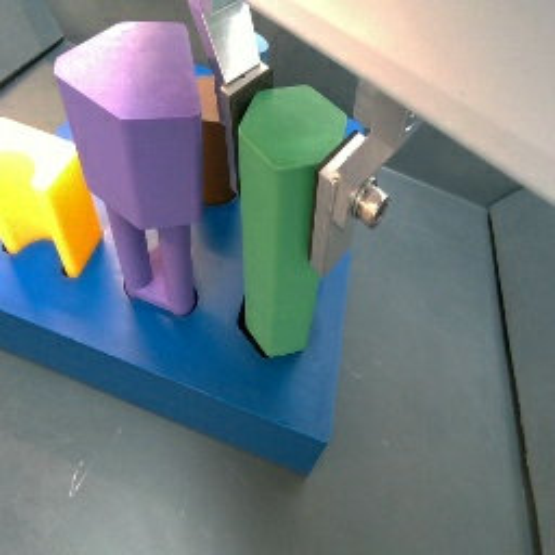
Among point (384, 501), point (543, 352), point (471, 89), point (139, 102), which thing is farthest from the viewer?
point (543, 352)

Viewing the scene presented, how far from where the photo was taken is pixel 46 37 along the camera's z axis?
38.6 centimetres

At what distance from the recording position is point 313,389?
18.5cm

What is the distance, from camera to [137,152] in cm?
11.9

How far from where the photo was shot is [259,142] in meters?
0.117

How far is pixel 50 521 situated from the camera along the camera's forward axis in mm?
182

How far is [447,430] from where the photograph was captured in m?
0.238

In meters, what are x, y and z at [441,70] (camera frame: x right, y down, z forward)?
(0.032, -0.029, 0.063)

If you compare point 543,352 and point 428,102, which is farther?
point 543,352

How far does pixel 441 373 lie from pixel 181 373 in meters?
0.196

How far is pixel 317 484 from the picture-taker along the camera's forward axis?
209mm

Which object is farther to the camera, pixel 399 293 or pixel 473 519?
pixel 399 293

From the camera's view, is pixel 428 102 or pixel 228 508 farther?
pixel 228 508

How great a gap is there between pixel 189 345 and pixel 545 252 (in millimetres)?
301

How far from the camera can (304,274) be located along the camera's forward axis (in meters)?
0.149

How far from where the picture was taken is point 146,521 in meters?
0.188

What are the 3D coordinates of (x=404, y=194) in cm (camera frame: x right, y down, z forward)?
(13.9, -6.6, 35.4)

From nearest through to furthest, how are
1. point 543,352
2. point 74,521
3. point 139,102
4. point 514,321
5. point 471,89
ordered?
1. point 471,89
2. point 139,102
3. point 74,521
4. point 543,352
5. point 514,321

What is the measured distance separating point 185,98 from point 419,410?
0.219 meters

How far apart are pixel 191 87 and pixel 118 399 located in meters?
0.161

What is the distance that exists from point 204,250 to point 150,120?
10.9 centimetres

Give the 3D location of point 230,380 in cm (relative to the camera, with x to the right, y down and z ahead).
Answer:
(-2.2, 4.1, 18.1)

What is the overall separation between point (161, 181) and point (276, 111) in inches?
1.89
